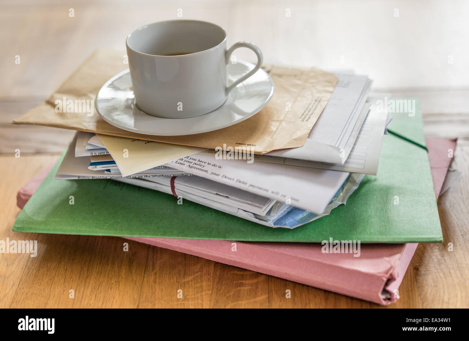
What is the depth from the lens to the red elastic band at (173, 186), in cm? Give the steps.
Opposite edges: (174, 176), (174, 196)
True size parallel to the image plane ~ 2.7 cm
Apparent size = 196 - 176 = 20 px
Focal length ~ 410 px
Distance = focal length * true size / apparent size = 410 * 2.7 / 20 = 55.4 cm
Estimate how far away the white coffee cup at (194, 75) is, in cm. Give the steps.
Opposite edges: (127, 60), (263, 60)
True size parallel to the image plane ~ 17.2 cm
Apparent size = 263 - 127 = 136 px
Distance = focal length * true size / apparent size = 410 * 17.2 / 136 = 51.9 cm
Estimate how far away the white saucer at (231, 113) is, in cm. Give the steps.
Opposite edges: (96, 109), (274, 90)
True size parallel to the image plane ~ 23.8 cm
Apparent size = sqrt((274 - 96)**2 + (109 - 90)**2) = 179 px
Distance = focal length * true size / apparent size = 410 * 23.8 / 179 = 54.5 cm
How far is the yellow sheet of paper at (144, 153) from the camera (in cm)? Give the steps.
Opposite edges: (97, 135), (203, 150)
True size parallel to the image plane ~ 13.4 cm
Apparent size = sqrt((203 - 97)**2 + (150 - 135)**2) = 107 px
Distance = focal length * true size / apparent size = 410 * 13.4 / 107 = 51.3 cm
